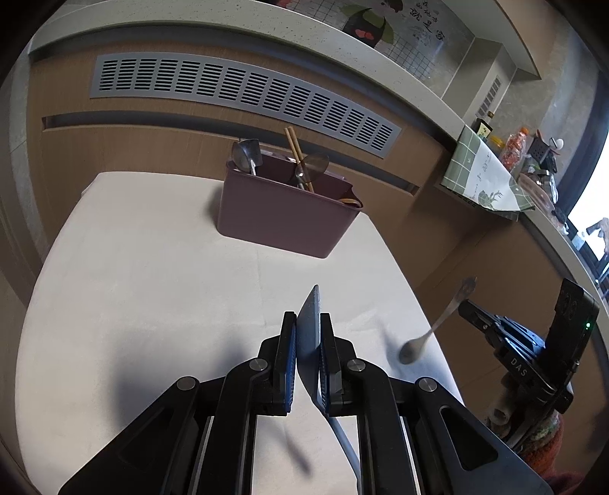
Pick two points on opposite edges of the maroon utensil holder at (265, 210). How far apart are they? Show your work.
Real size ≈ 17.8 cm
Edge pixels: (222, 190), (353, 220)
Size in pixels = sqrt((353 - 222)^2 + (220 - 190)^2) = 134 px
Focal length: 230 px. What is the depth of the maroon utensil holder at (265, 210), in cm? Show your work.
Distance from the camera = focal length * real size / size in pixels = 230 * 17.8 / 134 = 30.6 cm
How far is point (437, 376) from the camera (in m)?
0.288
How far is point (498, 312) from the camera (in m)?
0.606
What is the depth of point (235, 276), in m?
0.281
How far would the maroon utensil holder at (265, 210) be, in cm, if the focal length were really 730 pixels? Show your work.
Distance from the camera = focal length * real size / size in pixels = 730 * 17.8 / 134 = 97.0 cm
